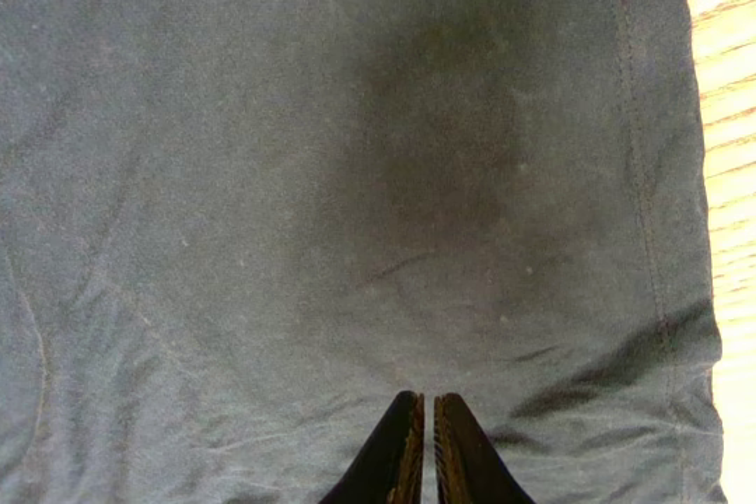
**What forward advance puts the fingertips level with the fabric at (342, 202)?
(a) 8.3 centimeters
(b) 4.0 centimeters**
(a) 8.3 centimeters

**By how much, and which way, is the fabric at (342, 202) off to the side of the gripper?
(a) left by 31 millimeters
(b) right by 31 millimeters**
(a) left by 31 millimeters

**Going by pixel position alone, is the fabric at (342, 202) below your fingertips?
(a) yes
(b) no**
(b) no

